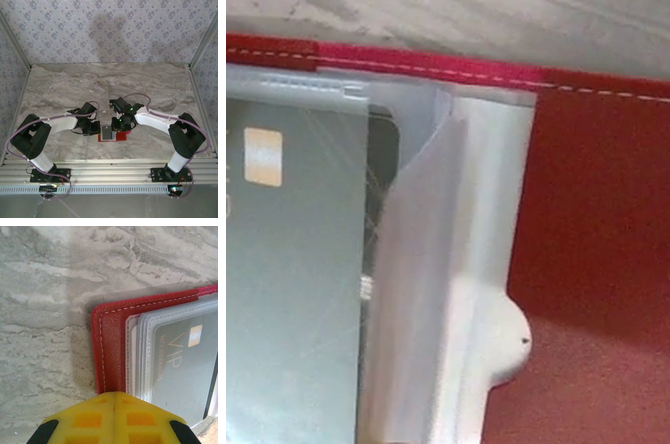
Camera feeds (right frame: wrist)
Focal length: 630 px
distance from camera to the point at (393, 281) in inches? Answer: 4.7
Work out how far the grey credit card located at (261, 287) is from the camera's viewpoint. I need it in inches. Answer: 5.1
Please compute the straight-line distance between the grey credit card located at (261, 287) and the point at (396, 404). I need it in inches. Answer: 1.5
